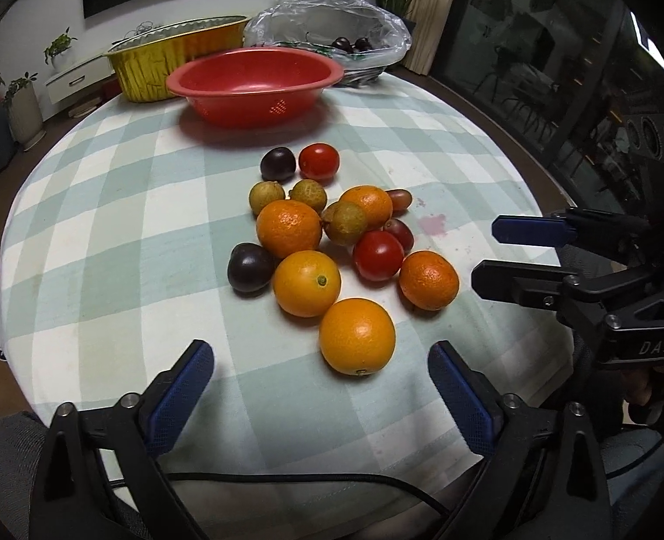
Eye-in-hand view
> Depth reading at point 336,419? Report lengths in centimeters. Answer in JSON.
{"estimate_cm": 12.6}
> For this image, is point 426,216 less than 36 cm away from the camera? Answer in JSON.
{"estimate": true}
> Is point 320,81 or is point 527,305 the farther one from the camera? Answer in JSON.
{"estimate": "point 320,81"}
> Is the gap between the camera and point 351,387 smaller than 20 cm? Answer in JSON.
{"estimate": true}
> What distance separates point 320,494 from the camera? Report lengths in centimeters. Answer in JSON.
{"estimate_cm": 10.2}
